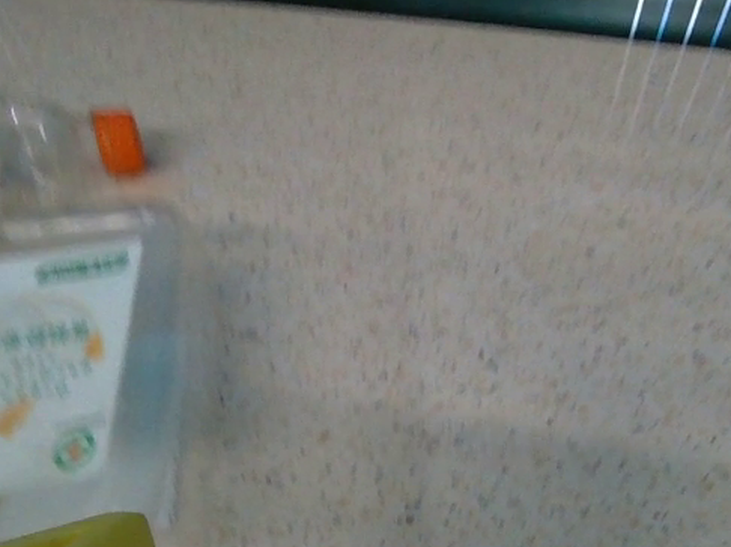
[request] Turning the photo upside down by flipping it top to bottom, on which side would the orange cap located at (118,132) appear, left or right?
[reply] left
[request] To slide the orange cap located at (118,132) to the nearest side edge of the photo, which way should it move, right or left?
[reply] left
